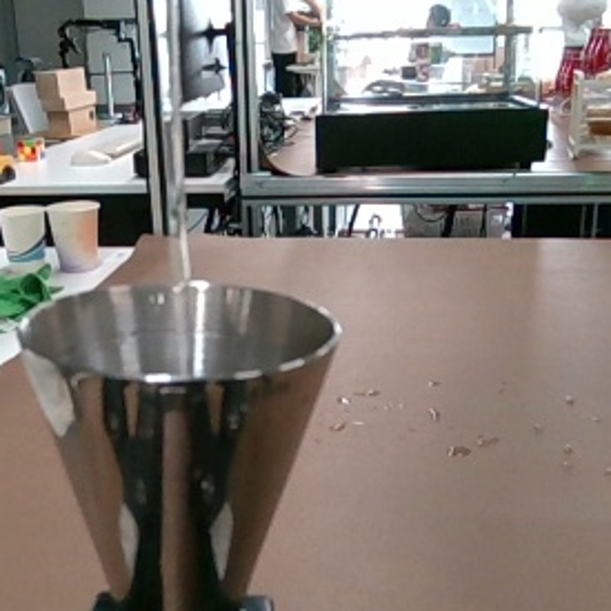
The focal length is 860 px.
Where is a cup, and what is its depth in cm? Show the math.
Pixel: (74, 218)
Edge pixels: (73, 201), (73, 269)
Size in the image = 269 − 201 = 68 px
True size ≈ 9.4 cm
Distance from the camera = focal length × true size ÷ size in the image = 860 × 9.4 ÷ 68 = 118.9 cm
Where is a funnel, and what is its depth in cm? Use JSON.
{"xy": [176, 394], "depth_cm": 10.9}
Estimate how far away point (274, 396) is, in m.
0.114
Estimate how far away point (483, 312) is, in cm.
92.7
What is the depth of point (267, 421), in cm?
11.5
